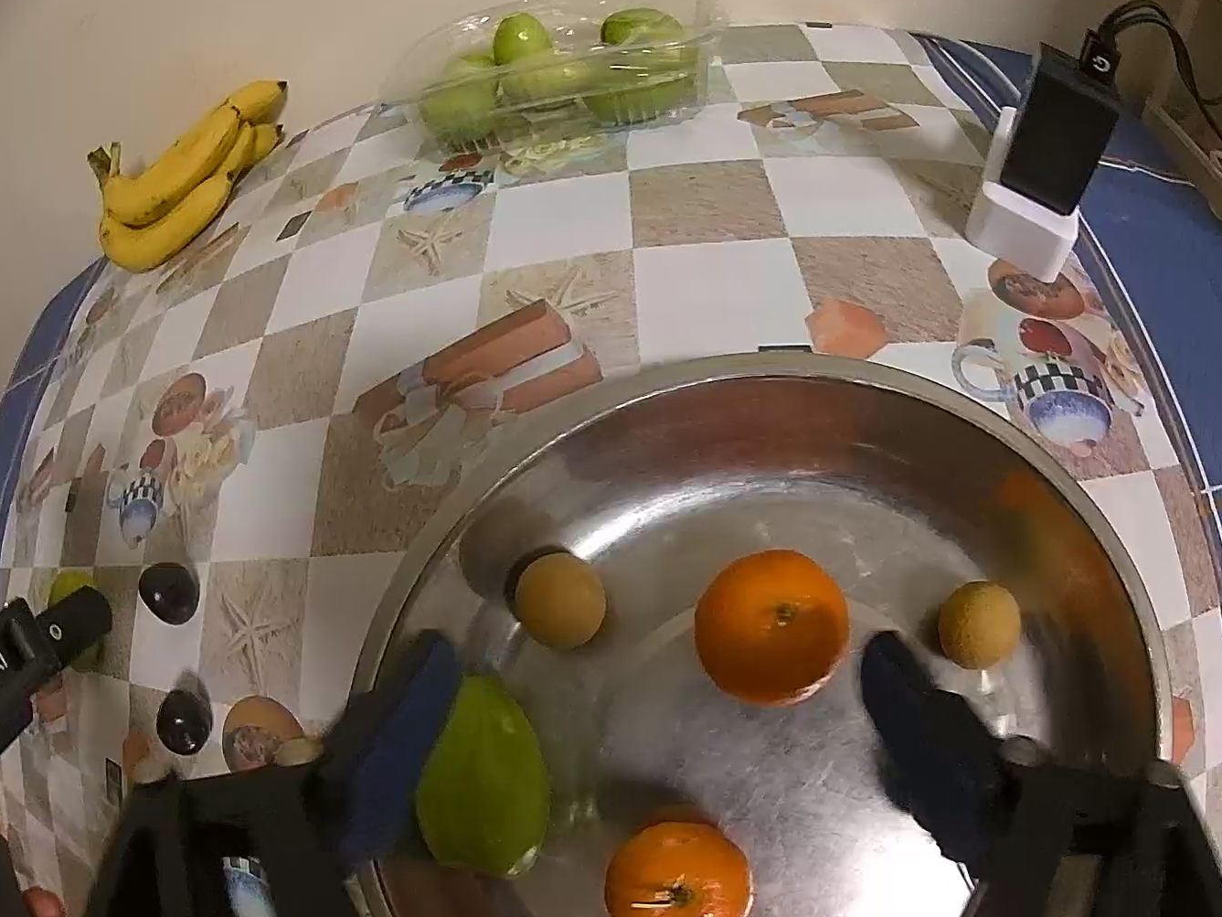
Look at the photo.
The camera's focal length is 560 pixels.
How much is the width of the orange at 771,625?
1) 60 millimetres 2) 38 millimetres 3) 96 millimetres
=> 2) 38 millimetres
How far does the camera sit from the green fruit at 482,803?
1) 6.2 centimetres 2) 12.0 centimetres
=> 2) 12.0 centimetres
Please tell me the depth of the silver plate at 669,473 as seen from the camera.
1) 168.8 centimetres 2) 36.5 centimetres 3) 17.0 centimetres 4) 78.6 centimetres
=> 3) 17.0 centimetres
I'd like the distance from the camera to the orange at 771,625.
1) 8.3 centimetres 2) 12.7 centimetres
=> 2) 12.7 centimetres
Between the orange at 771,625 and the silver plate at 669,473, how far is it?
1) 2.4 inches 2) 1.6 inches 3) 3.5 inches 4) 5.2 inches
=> 1) 2.4 inches
